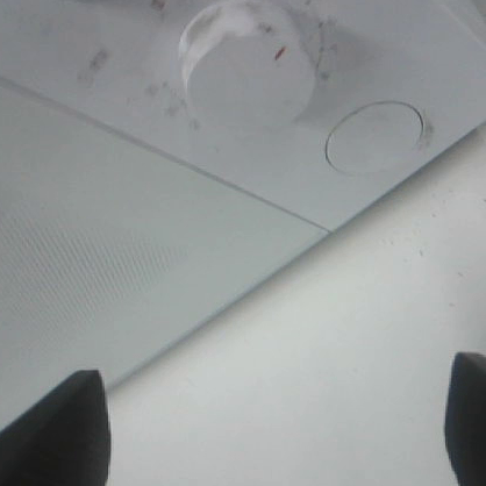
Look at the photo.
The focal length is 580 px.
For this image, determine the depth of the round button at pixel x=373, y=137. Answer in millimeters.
208 millimeters

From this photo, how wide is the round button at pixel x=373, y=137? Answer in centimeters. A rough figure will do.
4 centimeters

